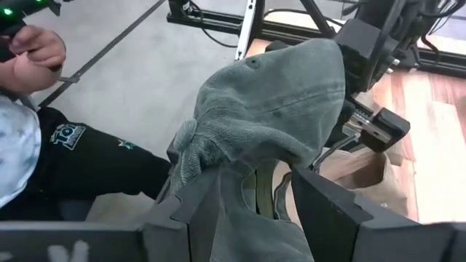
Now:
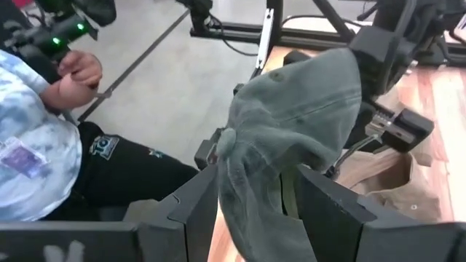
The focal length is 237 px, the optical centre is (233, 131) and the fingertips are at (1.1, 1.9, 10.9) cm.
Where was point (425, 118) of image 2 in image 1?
[403, 119]
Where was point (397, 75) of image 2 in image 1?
[379, 73]
